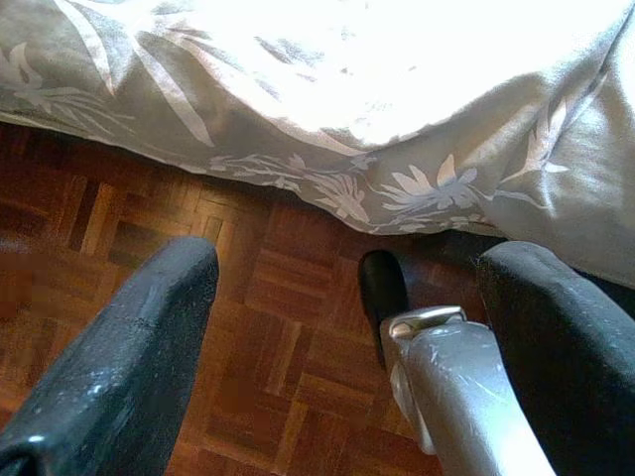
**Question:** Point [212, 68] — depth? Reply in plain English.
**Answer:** Measured from the camera, point [212, 68] is 26.1 centimetres away.

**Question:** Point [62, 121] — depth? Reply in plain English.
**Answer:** Measured from the camera, point [62, 121] is 38.1 centimetres away.

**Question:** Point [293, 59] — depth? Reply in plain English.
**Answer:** Measured from the camera, point [293, 59] is 24.6 centimetres away.

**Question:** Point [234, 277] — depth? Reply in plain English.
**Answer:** Measured from the camera, point [234, 277] is 69.4 centimetres away.

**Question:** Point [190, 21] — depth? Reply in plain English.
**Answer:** Measured from the camera, point [190, 21] is 25.1 centimetres away.

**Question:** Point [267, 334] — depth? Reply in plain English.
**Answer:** Measured from the camera, point [267, 334] is 69.0 centimetres away.

